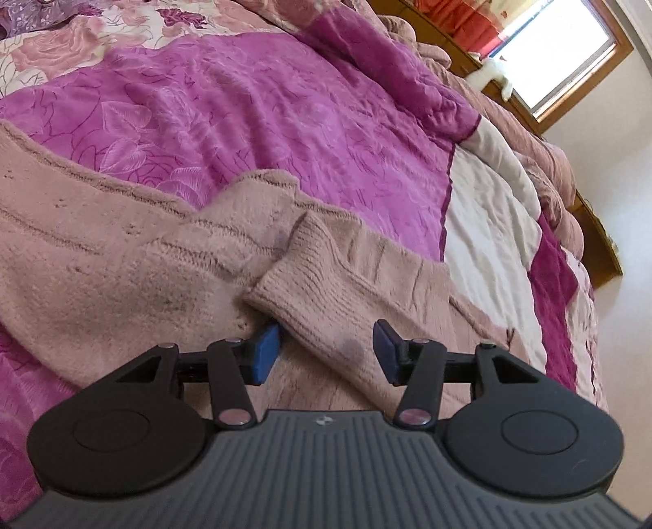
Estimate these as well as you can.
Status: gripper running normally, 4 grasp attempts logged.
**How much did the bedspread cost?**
Can't tell from the photo.

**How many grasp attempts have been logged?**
4 grasp attempts

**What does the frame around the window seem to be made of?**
The window frame seems to be made of wood.

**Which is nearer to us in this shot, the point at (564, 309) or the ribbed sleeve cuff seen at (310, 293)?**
the ribbed sleeve cuff seen at (310, 293)

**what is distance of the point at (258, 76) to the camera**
about 320 mm

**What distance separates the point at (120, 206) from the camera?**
about 139 mm

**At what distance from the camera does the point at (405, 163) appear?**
about 414 mm

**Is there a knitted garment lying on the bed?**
Yes, a beige-pink knitted garment is lying on the bed.

